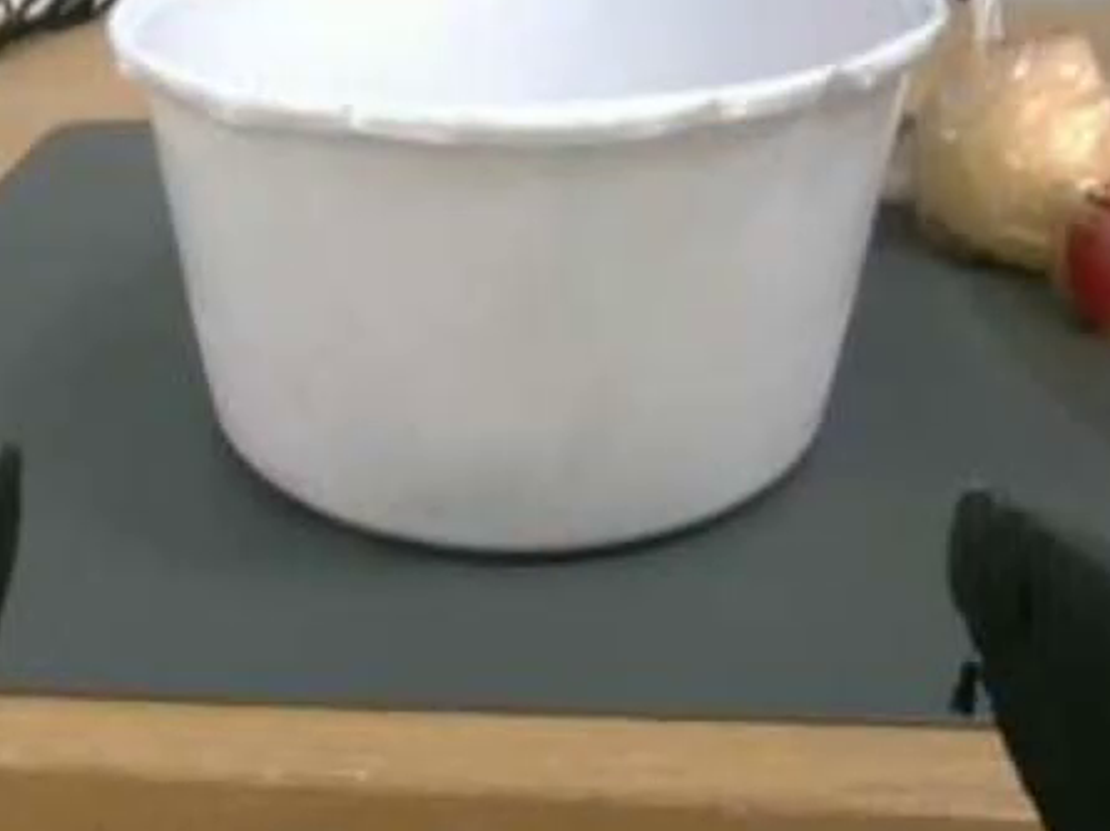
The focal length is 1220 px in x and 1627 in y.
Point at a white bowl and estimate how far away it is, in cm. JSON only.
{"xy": [526, 177], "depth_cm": 26.8}
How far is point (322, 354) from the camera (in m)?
0.305
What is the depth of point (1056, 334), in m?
0.415
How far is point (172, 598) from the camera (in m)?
0.326
